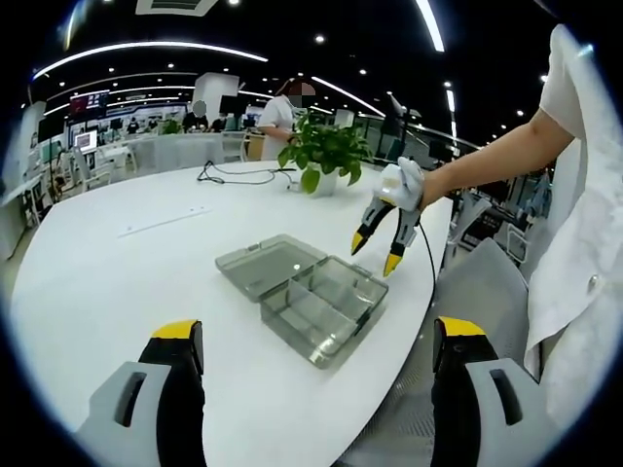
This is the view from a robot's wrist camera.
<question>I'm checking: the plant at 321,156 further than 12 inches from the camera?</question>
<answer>Yes.</answer>
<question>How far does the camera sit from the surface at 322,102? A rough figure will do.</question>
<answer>190 inches.</answer>
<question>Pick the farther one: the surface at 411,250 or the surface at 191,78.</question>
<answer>The surface at 191,78.</answer>
